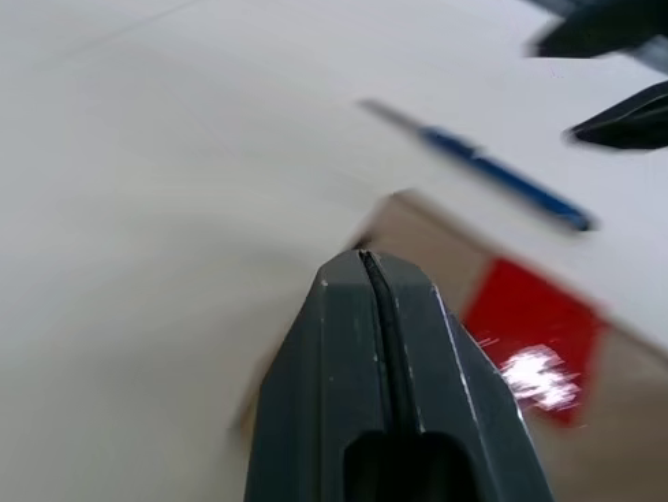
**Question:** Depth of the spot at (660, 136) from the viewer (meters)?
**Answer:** 0.175

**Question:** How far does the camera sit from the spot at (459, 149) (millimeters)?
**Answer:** 314

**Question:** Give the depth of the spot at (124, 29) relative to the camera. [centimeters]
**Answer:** 29.5

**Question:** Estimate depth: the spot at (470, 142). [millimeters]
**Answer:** 321

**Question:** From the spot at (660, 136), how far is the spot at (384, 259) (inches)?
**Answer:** 5.5

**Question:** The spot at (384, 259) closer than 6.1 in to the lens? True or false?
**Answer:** true

